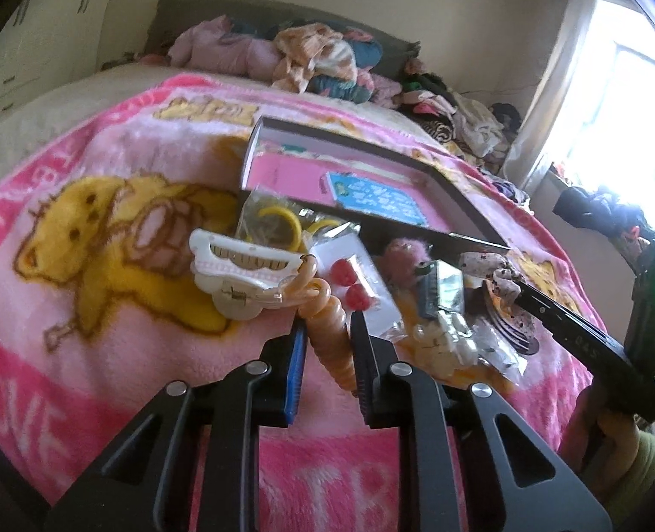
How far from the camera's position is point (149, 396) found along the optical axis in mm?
94

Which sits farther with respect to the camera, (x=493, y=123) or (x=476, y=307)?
(x=493, y=123)

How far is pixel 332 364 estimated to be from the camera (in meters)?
0.110

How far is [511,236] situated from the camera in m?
0.424

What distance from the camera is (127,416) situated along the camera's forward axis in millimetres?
81

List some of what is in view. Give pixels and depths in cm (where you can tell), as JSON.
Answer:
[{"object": "pink blanket", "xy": [127, 346], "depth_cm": 10.6}, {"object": "spotted gauze bow", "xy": [482, 262], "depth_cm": 20.9}, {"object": "peach coil hair tie", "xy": [334, 343]}]

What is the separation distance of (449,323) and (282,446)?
0.125 m

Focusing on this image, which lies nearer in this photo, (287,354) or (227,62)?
(287,354)

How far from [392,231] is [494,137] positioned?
6.148 feet

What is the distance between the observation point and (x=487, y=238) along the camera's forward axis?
298 mm

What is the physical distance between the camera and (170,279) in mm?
143

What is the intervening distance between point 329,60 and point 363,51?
0.298m

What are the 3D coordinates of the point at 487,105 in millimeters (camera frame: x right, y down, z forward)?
(1478, -1452, 1763)

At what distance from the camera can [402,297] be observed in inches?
7.84

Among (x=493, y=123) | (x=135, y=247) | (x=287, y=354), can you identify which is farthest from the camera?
(x=493, y=123)

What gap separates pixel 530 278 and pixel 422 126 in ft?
4.942

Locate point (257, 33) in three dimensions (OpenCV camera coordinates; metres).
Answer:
(-0.463, -1.517, 1.184)

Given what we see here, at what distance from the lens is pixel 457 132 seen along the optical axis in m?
1.497
